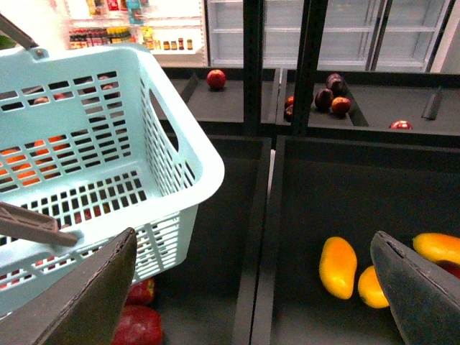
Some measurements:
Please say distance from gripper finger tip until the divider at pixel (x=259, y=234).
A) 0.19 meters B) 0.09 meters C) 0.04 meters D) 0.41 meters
D
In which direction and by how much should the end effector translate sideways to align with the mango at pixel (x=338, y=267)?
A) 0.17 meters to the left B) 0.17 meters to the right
B
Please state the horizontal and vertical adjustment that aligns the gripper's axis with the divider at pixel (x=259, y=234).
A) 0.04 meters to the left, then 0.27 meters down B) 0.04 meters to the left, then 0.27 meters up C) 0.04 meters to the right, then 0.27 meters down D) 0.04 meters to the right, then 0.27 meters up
C
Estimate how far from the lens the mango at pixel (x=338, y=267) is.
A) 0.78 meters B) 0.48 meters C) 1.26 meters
B
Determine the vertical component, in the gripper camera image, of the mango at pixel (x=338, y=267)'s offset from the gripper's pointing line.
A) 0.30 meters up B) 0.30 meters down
B
